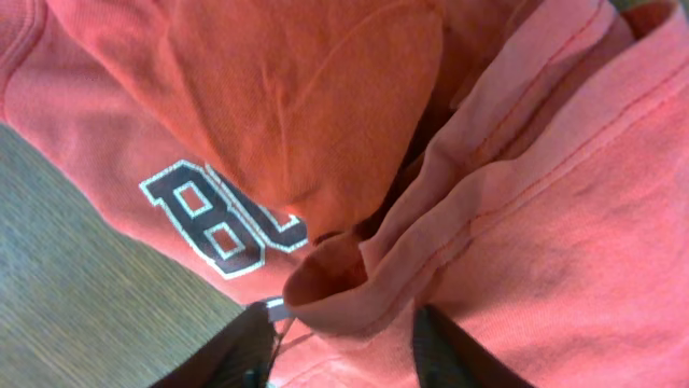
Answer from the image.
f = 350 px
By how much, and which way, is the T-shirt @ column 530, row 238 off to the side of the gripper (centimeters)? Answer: right 5.2
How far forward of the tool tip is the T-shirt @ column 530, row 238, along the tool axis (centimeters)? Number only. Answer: 1.0
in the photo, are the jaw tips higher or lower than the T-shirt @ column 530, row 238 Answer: lower
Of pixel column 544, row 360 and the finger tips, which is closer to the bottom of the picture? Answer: pixel column 544, row 360
